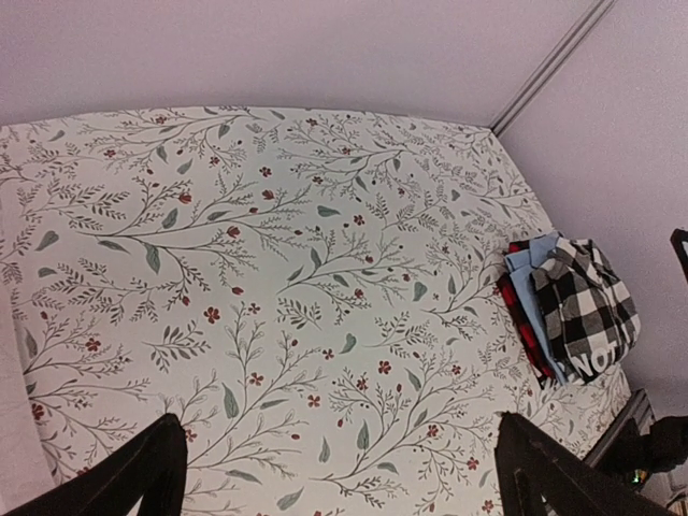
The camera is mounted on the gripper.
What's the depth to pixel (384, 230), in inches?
19.9 inches
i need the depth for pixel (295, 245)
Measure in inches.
17.2 inches
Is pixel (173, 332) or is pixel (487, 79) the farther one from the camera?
pixel (487, 79)
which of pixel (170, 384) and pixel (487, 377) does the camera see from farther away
pixel (487, 377)
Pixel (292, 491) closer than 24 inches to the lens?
yes
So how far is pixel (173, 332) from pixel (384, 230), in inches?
12.0 inches
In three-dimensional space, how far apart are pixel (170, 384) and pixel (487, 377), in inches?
15.2 inches
